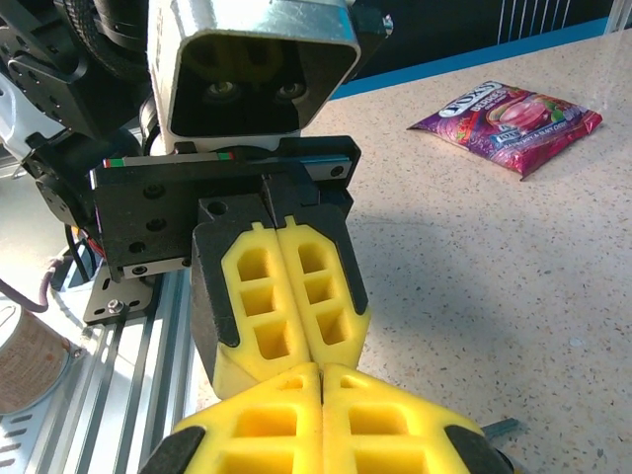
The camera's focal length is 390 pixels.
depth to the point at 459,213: 38.0 centimeters
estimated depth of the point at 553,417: 24.2 centimeters
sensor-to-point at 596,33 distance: 62.8 centimeters
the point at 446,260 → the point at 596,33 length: 57.1 centimeters
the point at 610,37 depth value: 57.6 centimeters
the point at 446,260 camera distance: 34.4 centimeters
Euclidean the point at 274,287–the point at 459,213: 30.6 centimeters
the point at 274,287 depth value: 11.9 centimeters
